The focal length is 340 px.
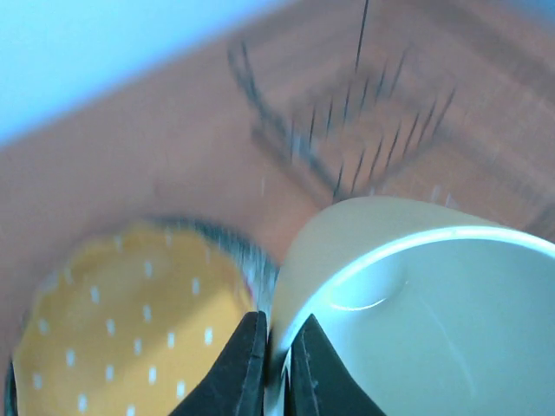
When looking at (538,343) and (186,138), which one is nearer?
(538,343)

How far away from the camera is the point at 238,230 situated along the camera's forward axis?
0.402 meters

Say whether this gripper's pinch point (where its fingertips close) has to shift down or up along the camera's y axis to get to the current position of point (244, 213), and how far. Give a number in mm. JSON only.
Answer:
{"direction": "up", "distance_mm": 29}

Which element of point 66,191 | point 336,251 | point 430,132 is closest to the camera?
point 336,251

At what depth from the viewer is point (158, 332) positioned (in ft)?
0.969

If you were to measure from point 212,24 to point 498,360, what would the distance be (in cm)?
60.6

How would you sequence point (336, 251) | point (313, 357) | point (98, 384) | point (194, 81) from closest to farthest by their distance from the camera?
point (313, 357), point (336, 251), point (98, 384), point (194, 81)

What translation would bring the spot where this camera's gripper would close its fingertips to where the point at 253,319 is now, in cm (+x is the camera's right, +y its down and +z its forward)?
(-0.7, -0.7, -0.9)

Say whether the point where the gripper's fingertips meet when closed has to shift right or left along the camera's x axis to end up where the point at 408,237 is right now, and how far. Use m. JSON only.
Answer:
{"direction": "right", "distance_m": 0.028}

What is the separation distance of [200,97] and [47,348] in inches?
14.46

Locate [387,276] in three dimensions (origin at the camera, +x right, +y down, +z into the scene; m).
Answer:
(0.049, 0.029, 0.147)

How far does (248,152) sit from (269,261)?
0.538 ft

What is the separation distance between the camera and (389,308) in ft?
0.482

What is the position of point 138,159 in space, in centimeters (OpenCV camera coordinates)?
(-18.1, -6.5, 44.9)

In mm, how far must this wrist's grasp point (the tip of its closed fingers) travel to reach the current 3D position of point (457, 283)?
73

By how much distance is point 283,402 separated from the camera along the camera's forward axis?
0.080m

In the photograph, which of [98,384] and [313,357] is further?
[98,384]

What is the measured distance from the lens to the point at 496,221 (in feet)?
1.330

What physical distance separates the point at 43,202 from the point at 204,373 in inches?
12.01

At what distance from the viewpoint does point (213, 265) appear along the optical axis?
31.4cm

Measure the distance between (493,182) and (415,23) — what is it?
0.327m

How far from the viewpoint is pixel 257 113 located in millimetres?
487

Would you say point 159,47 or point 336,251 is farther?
point 159,47

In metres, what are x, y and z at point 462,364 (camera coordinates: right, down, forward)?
(0.066, 0.055, 0.119)

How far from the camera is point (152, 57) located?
0.534 m

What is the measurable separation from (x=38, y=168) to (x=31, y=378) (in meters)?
0.282

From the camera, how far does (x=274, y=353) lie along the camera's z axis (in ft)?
0.258
